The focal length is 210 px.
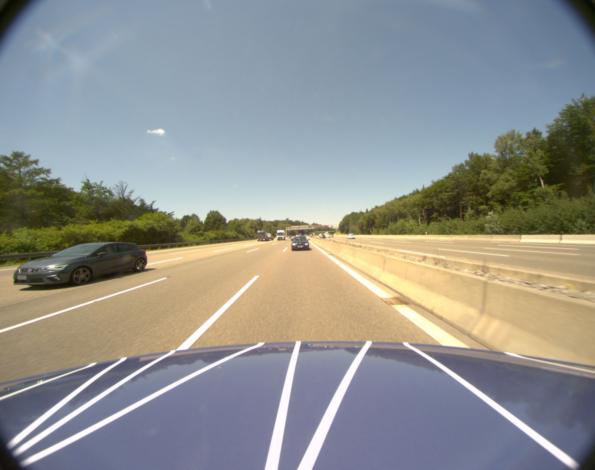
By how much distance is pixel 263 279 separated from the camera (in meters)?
7.91

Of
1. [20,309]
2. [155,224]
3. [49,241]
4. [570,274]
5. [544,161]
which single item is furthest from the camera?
[544,161]

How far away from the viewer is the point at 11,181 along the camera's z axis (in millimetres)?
30851

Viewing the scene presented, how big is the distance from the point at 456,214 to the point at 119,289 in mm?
90071

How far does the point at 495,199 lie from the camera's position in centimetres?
5613

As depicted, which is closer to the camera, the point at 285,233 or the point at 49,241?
the point at 49,241

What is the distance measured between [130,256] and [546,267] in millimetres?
18007

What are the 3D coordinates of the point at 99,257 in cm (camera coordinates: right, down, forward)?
(-761, 78, 801)

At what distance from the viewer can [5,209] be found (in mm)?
34504

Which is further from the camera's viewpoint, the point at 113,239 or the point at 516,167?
the point at 516,167

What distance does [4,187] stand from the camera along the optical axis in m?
34.7

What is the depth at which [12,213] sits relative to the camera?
3108 centimetres

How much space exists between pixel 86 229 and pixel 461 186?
7979cm

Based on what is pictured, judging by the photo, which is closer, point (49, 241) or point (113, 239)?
point (49, 241)

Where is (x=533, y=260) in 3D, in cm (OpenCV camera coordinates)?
(1224, 119, 1089)

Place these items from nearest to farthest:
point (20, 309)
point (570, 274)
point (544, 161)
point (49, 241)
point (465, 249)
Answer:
point (20, 309) → point (570, 274) → point (465, 249) → point (49, 241) → point (544, 161)

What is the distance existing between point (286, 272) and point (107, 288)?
644cm

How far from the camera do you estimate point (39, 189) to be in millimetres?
33203

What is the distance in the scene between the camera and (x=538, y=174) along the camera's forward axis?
41724 millimetres

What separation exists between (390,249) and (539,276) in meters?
12.3

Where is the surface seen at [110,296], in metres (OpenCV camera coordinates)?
(-5.59, 1.75, 6.20)

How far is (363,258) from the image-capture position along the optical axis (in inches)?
336

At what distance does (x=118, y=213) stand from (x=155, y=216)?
20182mm
